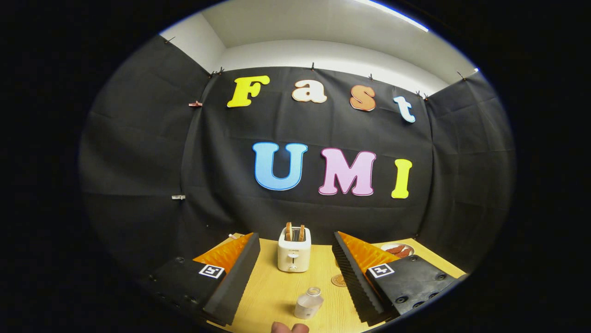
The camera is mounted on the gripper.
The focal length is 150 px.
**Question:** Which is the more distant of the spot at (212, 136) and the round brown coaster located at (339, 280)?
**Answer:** The spot at (212, 136)

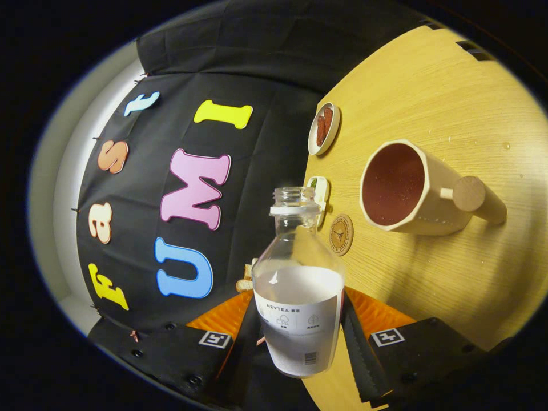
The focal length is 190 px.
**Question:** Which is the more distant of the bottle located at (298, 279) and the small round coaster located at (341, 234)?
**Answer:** The small round coaster

